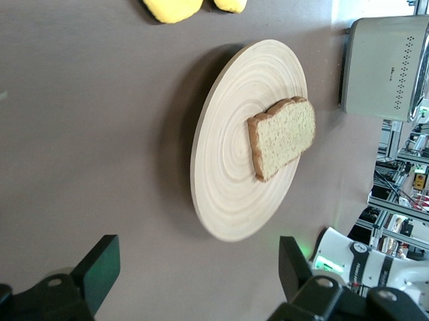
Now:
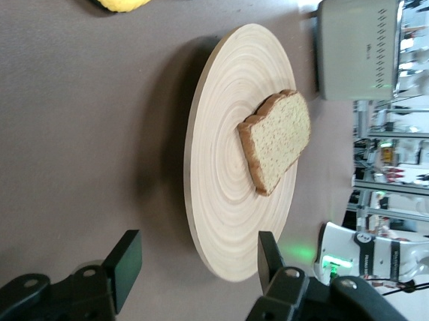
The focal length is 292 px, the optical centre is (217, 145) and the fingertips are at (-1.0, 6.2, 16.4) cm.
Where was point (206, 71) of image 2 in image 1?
[223, 72]
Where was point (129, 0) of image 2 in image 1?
[175, 15]
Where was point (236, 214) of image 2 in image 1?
[233, 190]
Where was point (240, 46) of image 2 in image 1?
[258, 56]
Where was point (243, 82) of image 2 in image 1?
[258, 84]
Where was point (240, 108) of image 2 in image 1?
[252, 105]
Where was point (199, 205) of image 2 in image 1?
[201, 174]
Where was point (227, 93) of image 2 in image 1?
[241, 91]
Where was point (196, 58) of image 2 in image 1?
[221, 59]
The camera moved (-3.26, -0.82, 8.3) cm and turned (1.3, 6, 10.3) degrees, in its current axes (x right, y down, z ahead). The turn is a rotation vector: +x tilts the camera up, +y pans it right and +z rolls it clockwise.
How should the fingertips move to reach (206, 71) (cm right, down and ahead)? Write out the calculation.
Match in image 1: (223, 72)
Lens distortion: small
With the camera's turn undone = (223, 72) rotated by (-1.3, -6, -10.3) degrees = (180, 81)
Disparity in x = 180 - 206 = -26 px
Pixels from centre = 180 - 217 = -37 px
Depth = (focal length · move right - pixels from centre · move ahead) / disparity = (292 · (-3.26) - (-37) · 8.3) / (-26) = (-951.92 - (-307.1)) / (-26) = -644.82 / (-26) = 24.8 cm
Right of the camera = (x - centre x) · depth / focal length = (206 - 217) · 24.8 / 292 = -0.9 cm
Down from the camera = (y - centre y) · depth / focal length = (71 - 145) · 24.8 / 292 = -6.3 cm
Offset = (right, down, depth) - fingertips = (-0.9, -6.3, 24.8) - (-1.0, 6.2, 16.4) = (0.1, -12.5, 8.4) cm
Is that point where the fingertips would close? no
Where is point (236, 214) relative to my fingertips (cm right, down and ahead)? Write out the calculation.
Match in image 1: (233, 190)
Lens distortion: small
With the camera's turn undone = (233, 190) rotated by (-1.3, -6, -10.3) degrees = (211, 196)
Disparity in x = 211 - 236 = -25 px
Pixels from centre = 211 - 217 = -6 px
Depth = (focal length · move right - pixels from centre · move ahead) / disparity = (292 · (-3.26) - (-6) · 8.3) / (-25) = (-951.92 - (-49.8)) / (-25) = -902.12 / (-25) = 36.1 cm
Right of the camera = (x - centre x) · depth / focal length = (236 - 217) · 36.1 / 292 = 2.3 cm
Down from the camera = (y - centre y) · depth / focal length = (214 - 145) · 36.1 / 292 = 8.5 cm
Offset = (right, down, depth) - fingertips = (2.3, 8.5, 36.1) - (-1.0, 6.2, 16.4) = (3.3, 2.3, 19.7) cm
Is that point where the fingertips would close? no
